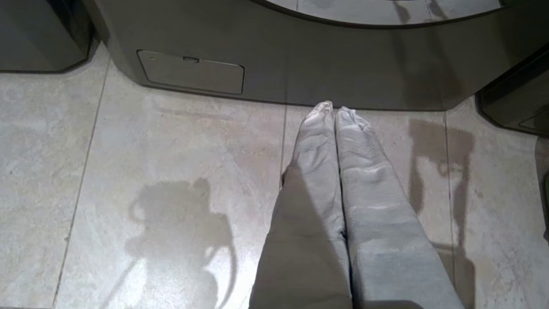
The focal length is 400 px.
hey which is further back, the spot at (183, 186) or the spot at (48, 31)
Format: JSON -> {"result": "spot at (183, 186)"}
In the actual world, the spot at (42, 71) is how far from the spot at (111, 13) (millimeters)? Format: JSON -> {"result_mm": 276}
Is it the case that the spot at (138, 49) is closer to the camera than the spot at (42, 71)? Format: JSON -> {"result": true}
